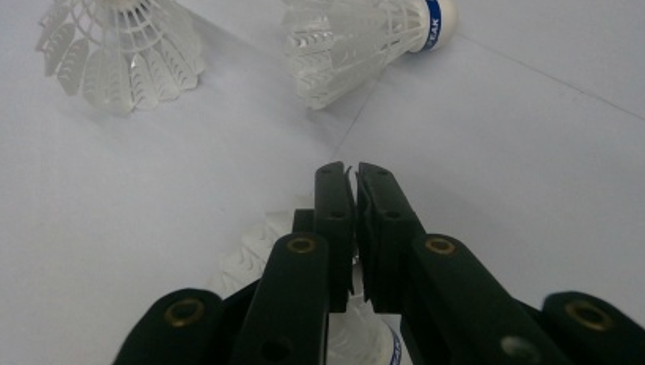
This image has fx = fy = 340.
The camera's distance to the spot at 588,182 comes out to 0.158 metres.
The camera is separated from the spot at 555,45 by 0.173 metres.
From the viewpoint of this photo, the spot at 539,100 is 0.167 metres away.
Between the spot at 555,45 and the spot at 56,267, the distance is 0.267 metres.
The photo places the spot at 179,173 at a depth of 0.166 metres.
